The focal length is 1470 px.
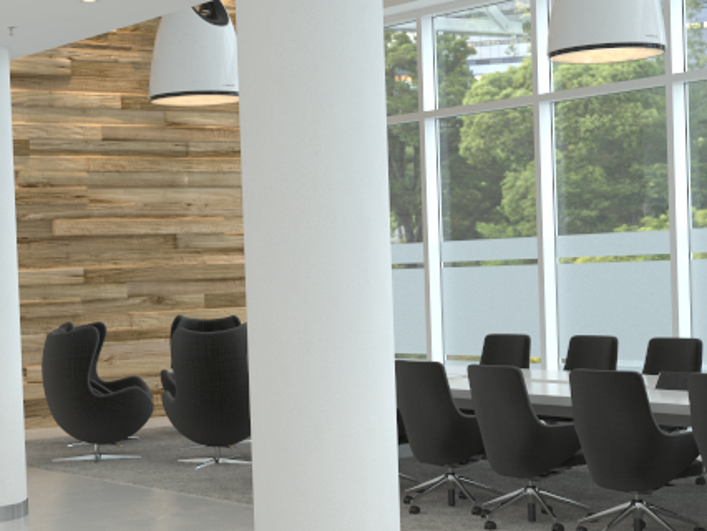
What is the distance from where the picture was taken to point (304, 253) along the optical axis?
6316 mm

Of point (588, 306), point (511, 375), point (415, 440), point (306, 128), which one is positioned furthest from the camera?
point (588, 306)

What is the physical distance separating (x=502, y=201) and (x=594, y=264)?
1.36 metres

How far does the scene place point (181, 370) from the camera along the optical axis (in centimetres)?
1153

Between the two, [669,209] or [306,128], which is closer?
[306,128]

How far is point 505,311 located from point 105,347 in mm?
4237

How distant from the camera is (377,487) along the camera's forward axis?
21.0 feet

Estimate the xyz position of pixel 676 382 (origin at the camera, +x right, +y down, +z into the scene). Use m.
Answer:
(2.02, 0.74, 9.37)

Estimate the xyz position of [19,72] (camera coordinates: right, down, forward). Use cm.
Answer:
(-345, -199, 1505)

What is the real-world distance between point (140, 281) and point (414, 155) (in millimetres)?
3295

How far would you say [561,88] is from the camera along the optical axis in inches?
580

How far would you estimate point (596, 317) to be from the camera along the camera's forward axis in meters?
14.4

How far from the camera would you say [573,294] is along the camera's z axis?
1466 centimetres

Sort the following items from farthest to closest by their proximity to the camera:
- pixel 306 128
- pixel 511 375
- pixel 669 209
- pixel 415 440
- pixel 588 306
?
pixel 588 306 → pixel 669 209 → pixel 415 440 → pixel 511 375 → pixel 306 128

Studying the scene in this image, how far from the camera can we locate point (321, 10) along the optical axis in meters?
6.32

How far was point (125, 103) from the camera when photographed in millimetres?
15777

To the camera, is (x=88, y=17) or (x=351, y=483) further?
(x=88, y=17)

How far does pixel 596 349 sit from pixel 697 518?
9.11 ft

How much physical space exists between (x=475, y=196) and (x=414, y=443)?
6.59 metres

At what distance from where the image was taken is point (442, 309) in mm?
15996

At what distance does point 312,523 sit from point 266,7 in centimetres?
223

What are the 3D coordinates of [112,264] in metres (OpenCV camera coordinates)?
(-2.59, -0.01, 15.66)

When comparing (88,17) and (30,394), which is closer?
(88,17)
